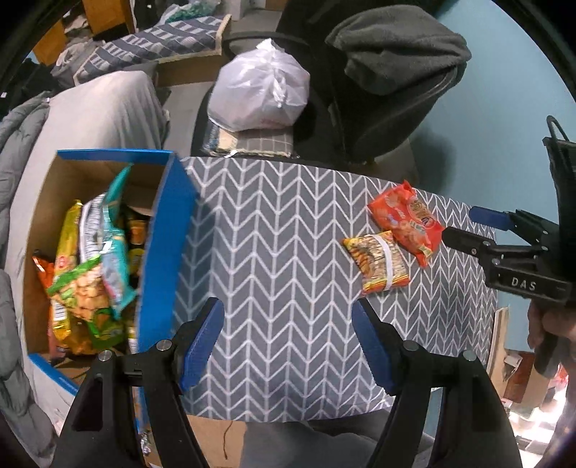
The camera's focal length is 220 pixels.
### Is the small yellow-orange packet at pixel (376, 261) less than 11 cm out from the lens? (Y/N)
N

### Please report the distance between the lens and the white plastic bag at pixel (259, 94). Report lengths in cm.
42.9 cm

### How far into the scene is the blue cardboard box at pixel (164, 245), counting from the camera in cm?
20.5 cm

### Need depth of the larger orange packet at pixel (404, 221) from the camera. Report lengths in cm.
30.6 cm

### Need to know the nearer one: the spot at pixel (191, 62) or the spot at pixel (300, 184).
the spot at pixel (300, 184)

### Depth of the grey chevron tabletop at pixel (281, 230) from the viewer in cm?
30.1 cm

